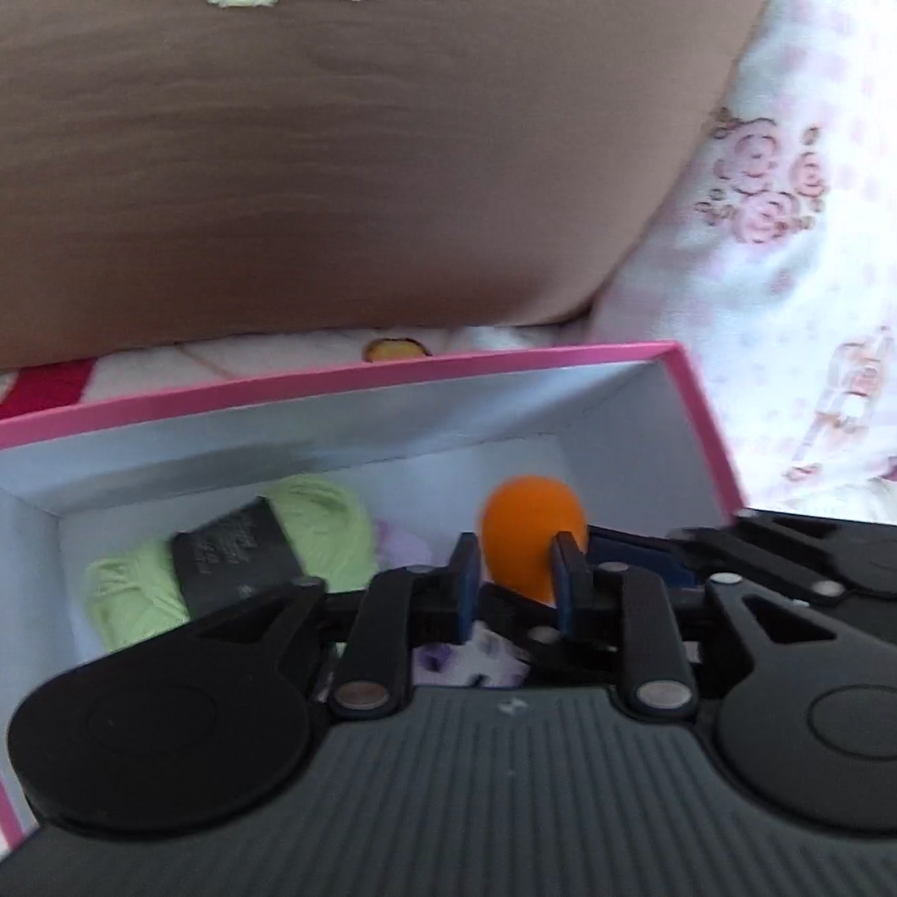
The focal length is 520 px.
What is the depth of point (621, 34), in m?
0.144
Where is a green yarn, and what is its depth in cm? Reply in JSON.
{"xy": [229, 550], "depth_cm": 14.4}
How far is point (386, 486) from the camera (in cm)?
23.8
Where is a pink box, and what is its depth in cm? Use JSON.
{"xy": [339, 383], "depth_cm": 14.4}
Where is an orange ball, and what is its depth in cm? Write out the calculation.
Pixel: (531, 534)
Endpoints: (508, 588), (556, 480)
Size in pixels = √((556 - 508)² + (588 - 480)²) = 118 px
True size ≈ 3.7 cm
Depth = focal length · true size / size in pixels = 520 · 3.7 / 118 = 16.3 cm
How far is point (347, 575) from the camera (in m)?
0.157
